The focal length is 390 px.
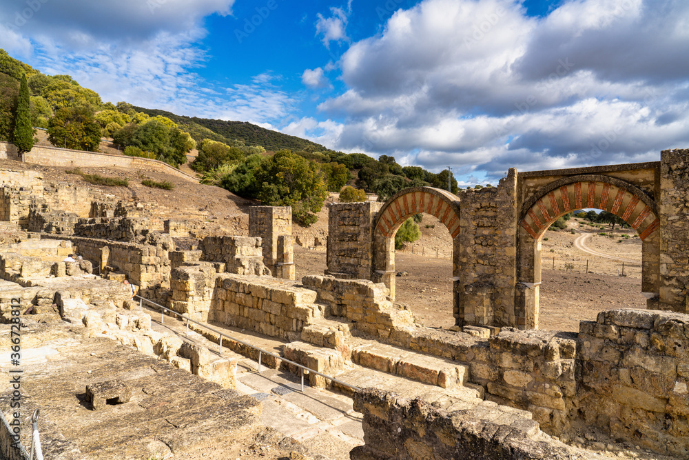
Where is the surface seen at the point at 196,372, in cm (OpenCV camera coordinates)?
(-185, 179, 492)

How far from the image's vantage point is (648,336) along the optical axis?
475 centimetres

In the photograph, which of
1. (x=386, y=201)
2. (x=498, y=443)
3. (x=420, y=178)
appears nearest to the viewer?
(x=498, y=443)

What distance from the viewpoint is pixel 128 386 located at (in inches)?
119

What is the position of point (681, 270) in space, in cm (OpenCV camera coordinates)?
(607, 72, 709)

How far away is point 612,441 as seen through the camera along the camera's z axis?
491cm

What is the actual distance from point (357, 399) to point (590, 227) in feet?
162

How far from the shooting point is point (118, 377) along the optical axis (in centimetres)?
332

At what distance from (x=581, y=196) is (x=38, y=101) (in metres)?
54.2

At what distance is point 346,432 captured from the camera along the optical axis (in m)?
4.39

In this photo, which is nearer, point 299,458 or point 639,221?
point 299,458

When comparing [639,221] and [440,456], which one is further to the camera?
[639,221]

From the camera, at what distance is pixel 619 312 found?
16.4 feet

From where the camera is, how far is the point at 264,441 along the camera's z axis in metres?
2.68

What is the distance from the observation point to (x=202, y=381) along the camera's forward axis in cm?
334

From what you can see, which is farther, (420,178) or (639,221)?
(420,178)

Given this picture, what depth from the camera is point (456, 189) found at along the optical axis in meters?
54.6

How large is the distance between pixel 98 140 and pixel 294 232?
23.1m

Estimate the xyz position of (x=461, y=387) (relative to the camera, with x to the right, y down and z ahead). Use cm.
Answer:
(168, 227, 565)

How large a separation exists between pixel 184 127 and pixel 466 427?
2832 inches

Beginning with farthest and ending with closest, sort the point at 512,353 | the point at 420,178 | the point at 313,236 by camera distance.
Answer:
the point at 420,178
the point at 313,236
the point at 512,353

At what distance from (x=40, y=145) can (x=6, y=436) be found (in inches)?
1548

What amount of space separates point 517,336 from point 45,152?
37.9 m
